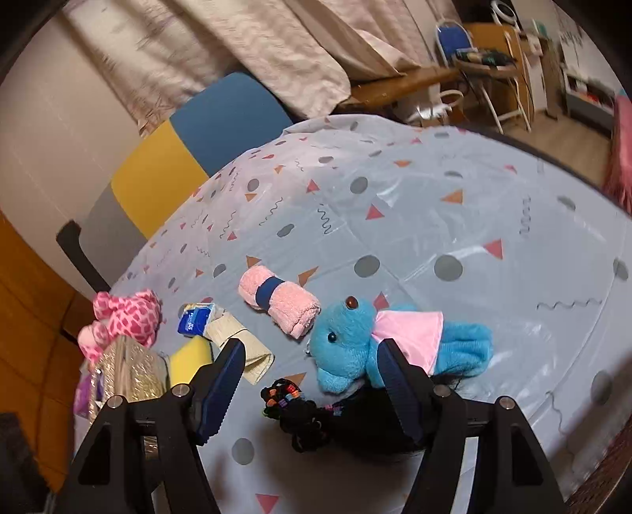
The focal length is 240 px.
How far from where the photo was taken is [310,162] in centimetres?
42.7

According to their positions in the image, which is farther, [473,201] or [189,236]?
[189,236]

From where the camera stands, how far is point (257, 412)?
8.76 inches

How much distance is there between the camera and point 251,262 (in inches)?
14.80

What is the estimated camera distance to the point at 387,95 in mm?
587

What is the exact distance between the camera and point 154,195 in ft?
2.514

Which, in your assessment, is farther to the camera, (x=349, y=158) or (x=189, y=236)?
(x=189, y=236)

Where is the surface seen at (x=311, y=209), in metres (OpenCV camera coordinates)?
(0.001, -0.107, 0.381)

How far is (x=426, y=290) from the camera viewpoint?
0.218 metres

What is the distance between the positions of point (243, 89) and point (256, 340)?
879 millimetres

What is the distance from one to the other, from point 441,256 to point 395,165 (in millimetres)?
201

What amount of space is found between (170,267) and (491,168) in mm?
719

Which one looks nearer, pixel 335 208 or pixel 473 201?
pixel 473 201

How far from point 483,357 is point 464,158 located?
311 mm

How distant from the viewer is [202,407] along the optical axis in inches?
2.62

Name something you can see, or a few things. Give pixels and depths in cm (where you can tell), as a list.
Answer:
- blue band (268,292)
- pink dress (412,337): 16.1 cm

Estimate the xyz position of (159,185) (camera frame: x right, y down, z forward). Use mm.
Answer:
(-582, -350, 755)

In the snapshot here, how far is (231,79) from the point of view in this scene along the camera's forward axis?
2.141 ft
